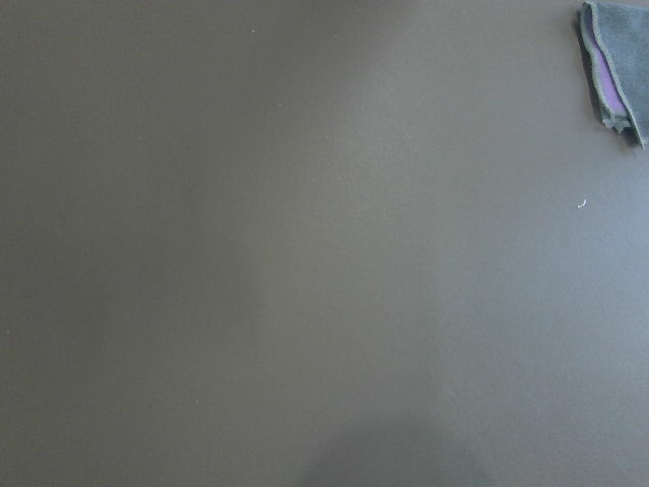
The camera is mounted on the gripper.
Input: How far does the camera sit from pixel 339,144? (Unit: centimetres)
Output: 32.2 cm
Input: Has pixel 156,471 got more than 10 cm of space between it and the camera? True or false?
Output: True
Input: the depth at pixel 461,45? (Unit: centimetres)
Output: 37.4 cm
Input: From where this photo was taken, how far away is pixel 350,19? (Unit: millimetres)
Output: 354 mm
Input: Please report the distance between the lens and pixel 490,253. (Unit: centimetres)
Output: 32.8 cm
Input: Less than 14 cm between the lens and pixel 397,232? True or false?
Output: False
